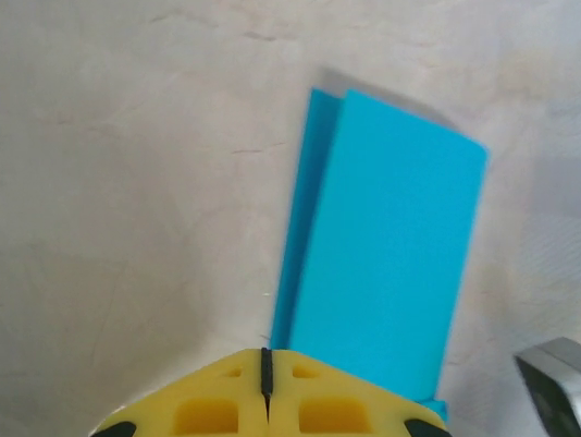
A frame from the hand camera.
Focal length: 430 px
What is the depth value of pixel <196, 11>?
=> Around 3.5 inches
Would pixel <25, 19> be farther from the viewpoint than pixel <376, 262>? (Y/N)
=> N
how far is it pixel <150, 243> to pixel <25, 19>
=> Around 1.8 inches
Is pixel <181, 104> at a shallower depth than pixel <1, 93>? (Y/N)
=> N
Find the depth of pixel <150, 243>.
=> Around 3.5 inches
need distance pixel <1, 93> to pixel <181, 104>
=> Around 1.3 inches
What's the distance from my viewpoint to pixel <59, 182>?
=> Around 3.0 inches
